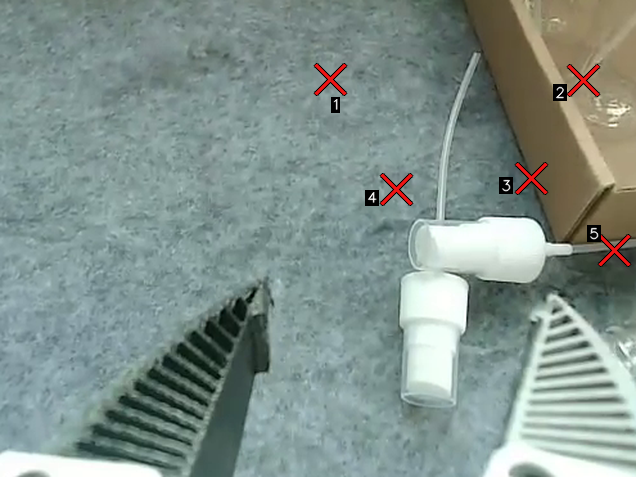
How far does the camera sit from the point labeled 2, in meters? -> 0.259
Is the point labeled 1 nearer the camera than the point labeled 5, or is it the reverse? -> point labeled 5
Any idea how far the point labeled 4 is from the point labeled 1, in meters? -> 0.066
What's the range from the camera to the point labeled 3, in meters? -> 0.236
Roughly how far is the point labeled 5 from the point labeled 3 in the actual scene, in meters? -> 0.040
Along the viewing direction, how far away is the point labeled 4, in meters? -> 0.236
